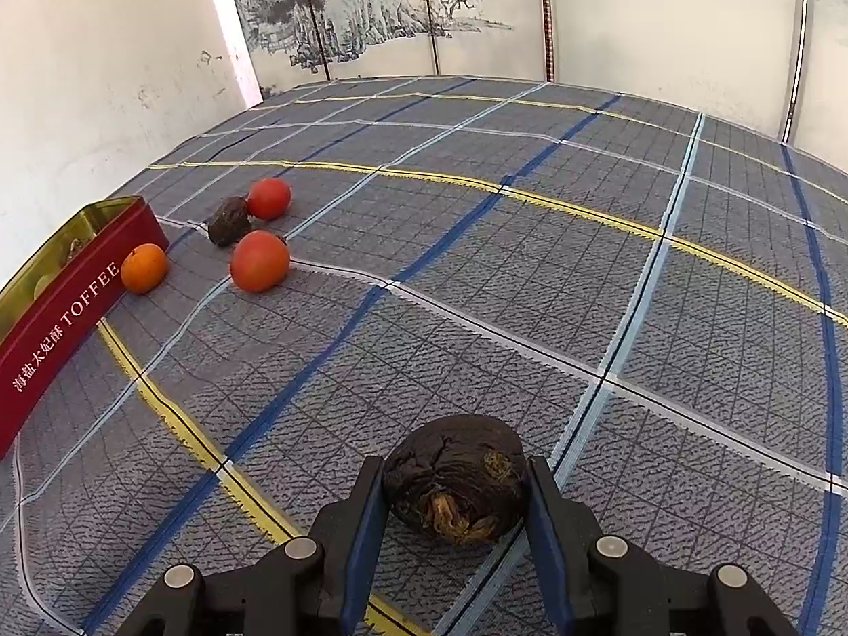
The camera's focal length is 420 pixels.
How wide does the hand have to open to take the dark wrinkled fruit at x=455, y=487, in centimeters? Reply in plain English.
The real width of the dark wrinkled fruit at x=455, y=487 is roughly 3.6 cm.

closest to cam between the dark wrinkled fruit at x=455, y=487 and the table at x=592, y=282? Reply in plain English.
Between the table at x=592, y=282 and the dark wrinkled fruit at x=455, y=487, the nearer to the camera turns out to be the dark wrinkled fruit.

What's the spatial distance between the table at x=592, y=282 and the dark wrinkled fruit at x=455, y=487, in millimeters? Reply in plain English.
The dark wrinkled fruit at x=455, y=487 lies at a distance from the table at x=592, y=282 of about 127 mm.

